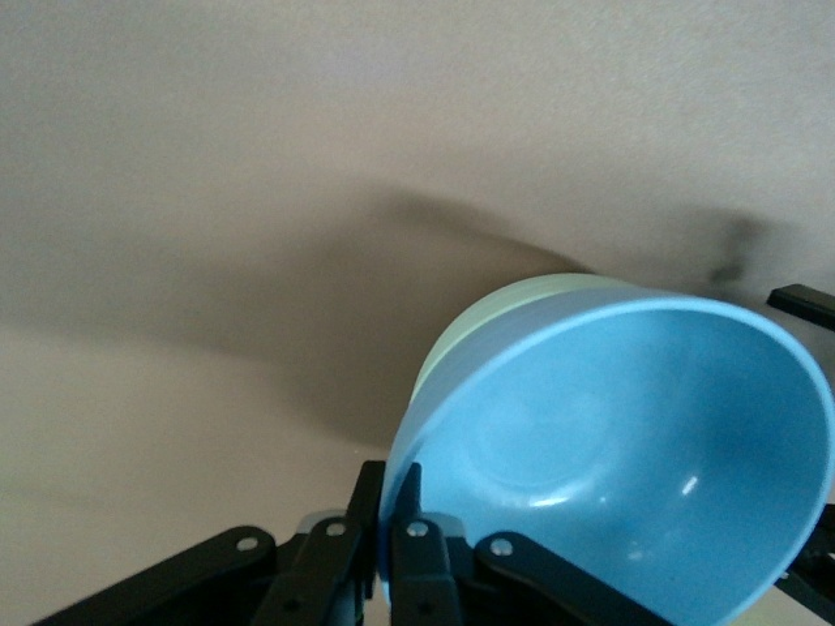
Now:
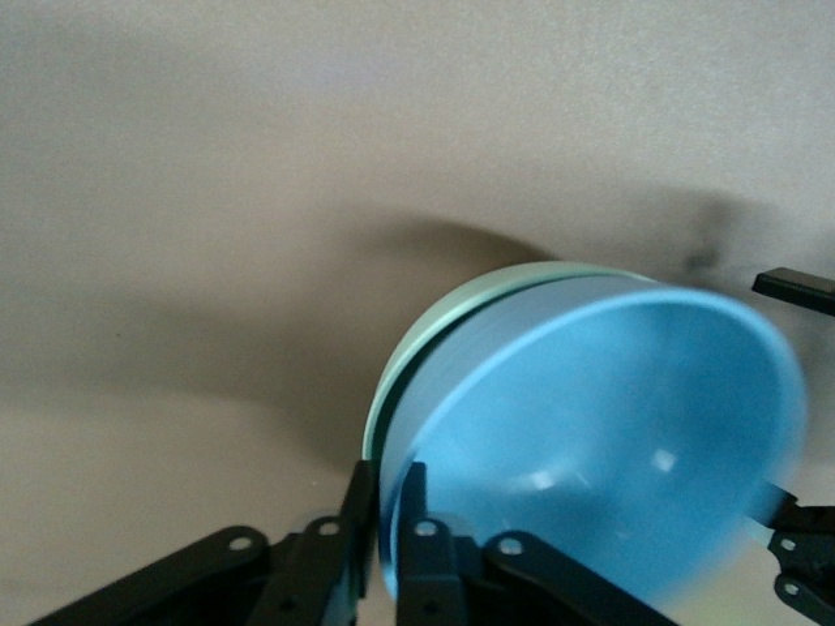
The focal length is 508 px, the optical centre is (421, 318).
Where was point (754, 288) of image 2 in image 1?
[770, 303]
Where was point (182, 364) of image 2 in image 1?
[241, 337]
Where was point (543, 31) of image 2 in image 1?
[588, 57]
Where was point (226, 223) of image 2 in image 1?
[290, 216]
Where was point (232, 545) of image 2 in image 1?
on the gripper
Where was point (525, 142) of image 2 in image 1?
[564, 156]
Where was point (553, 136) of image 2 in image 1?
[591, 152]
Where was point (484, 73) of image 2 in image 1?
[531, 93]
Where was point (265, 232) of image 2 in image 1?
[324, 225]
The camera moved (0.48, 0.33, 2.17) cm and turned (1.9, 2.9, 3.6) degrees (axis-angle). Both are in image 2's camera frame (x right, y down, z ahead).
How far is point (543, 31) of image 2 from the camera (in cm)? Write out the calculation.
Match in image 1: (588, 57)
Lens distortion: small
With the camera's turn undone = (588, 57) rotated by (-1.9, -2.9, -3.6) degrees = (542, 73)
Disparity in y = 73 − 31 = 42 px
Pixels from centre = 73 − 318 = -245 px
Depth = (focal length × move down − pixels from centre × move ahead) / disparity = (508 × 0.33 − (-245) × 2.17) / 42 = (167.64 − (-531.65)) / 42 = 699.29 / 42 = 16.6 cm
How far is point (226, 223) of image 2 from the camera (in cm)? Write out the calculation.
Match in image 1: (290, 216)
Lens distortion: small
With the camera's turn undone = (290, 216) rotated by (-1.9, -2.9, -3.6) degrees = (257, 241)
Disparity in x = 257 − 226 = 31 px
Pixels from centre = 257 − 421 = -164 px
Depth = (focal length × move right − pixels from centre × move ahead) / disparity = (508 × 0.48 − (-164) × 2.17) / 31 = (243.84 − (-355.88)) / 31 = 599.72 / 31 = 19.3 cm
